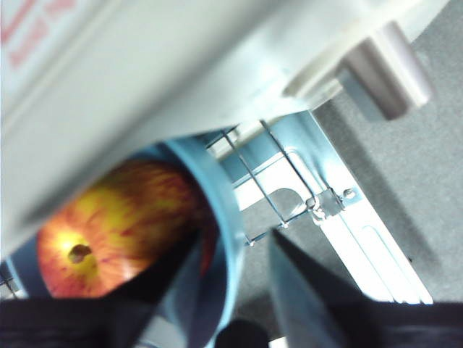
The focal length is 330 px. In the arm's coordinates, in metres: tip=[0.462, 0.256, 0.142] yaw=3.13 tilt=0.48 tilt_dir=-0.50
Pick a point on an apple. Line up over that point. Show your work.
Apple: pixel (131, 217)
Where the gripper would land: (237, 236)
Offset right in the image ≈ -0.030 m
Offset up in the image ≈ 0.012 m
Image right, in the arm's axes = (cos(yaw), sin(yaw)) = (cos(3.13), sin(3.13)) = (-1.000, 0.012)
Image up, in the arm's axes = (-sin(yaw), cos(yaw)) = (-0.012, -1.000)
Move = offset right × image right + offset up × image up = -0.030 × (-1.000, 0.012) + 0.012 × (-0.012, -1.000) = (0.030, -0.012) m
Goal = tip + move = (0.462, 0.256) + (0.030, -0.012) = (0.492, 0.244) m
Distance to move = √(0.030² + (-0.012)²) = 0.032 m
Lined up before moving (within 0.02 m)? 0.032 ≥ 0.02, so no
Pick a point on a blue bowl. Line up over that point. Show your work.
Blue bowl: pixel (187, 152)
Where the gripper would land: (237, 236)
Offset right in the image ≈ -0.011 m
Offset up in the image ≈ 0.036 m
Image right, in the arm's axes = (cos(yaw), sin(yaw)) = (cos(3.13), sin(3.13)) = (-1.000, 0.012)
Image up, in the arm's axes = (-sin(yaw), cos(yaw)) = (-0.012, -1.000)
Move = offset right × image right + offset up × image up = -0.011 × (-1.000, 0.012) + 0.036 × (-0.012, -1.000) = (0.011, -0.036) m
Goal = tip + move = (0.462, 0.256) + (0.011, -0.036) = (0.473, 0.220) m
Distance to move = √(0.011² + (-0.036)²) = 0.038 m
Lined up before moving (within 0.02 m)? 0.038 ≥ 0.02, so no
